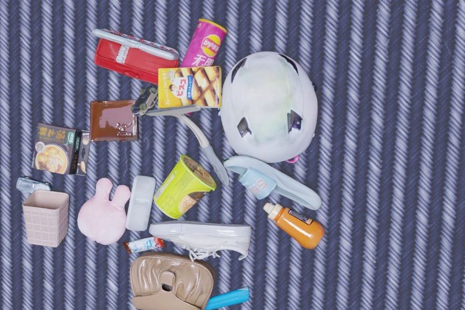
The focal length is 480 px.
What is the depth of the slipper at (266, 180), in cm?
108.8
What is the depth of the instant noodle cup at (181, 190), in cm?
111.8
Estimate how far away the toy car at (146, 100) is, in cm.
112.0
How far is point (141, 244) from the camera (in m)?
1.16
